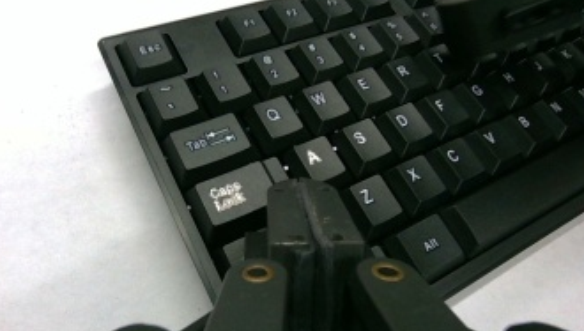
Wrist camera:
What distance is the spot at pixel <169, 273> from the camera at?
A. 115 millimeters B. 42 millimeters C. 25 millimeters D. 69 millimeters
A. 115 millimeters
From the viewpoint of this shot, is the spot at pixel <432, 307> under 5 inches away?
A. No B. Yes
B. Yes
